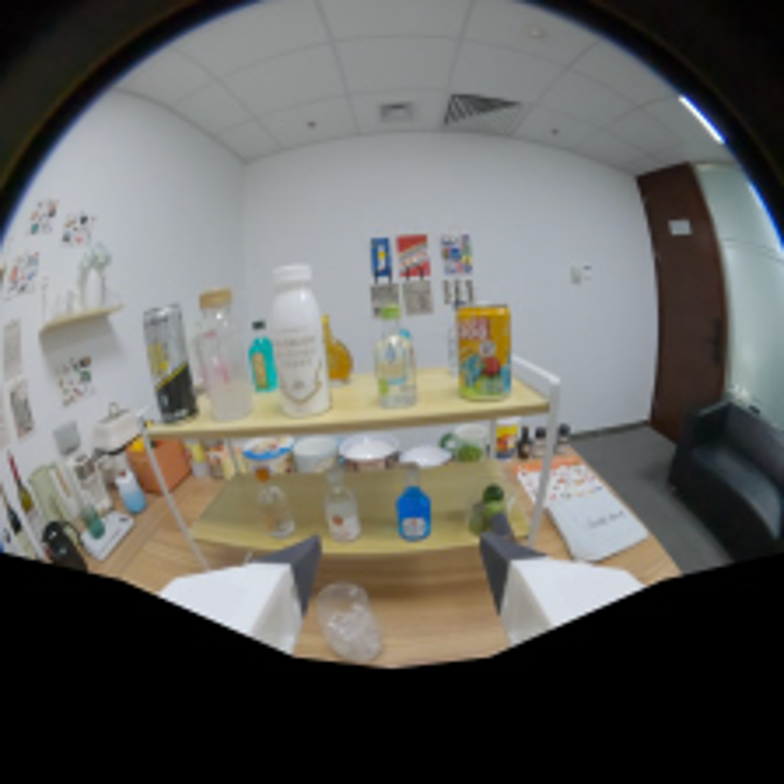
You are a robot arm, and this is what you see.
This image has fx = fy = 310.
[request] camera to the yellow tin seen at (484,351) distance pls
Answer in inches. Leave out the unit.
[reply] 10.8
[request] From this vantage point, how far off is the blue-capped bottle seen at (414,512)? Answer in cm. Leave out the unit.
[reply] 32.6
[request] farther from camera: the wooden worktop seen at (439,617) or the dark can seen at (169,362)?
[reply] wooden worktop
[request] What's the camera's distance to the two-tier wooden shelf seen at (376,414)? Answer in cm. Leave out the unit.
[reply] 28.8
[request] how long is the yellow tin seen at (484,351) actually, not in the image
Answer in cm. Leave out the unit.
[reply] 8.6
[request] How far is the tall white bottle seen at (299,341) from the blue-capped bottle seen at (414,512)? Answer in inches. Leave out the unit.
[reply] 8.7
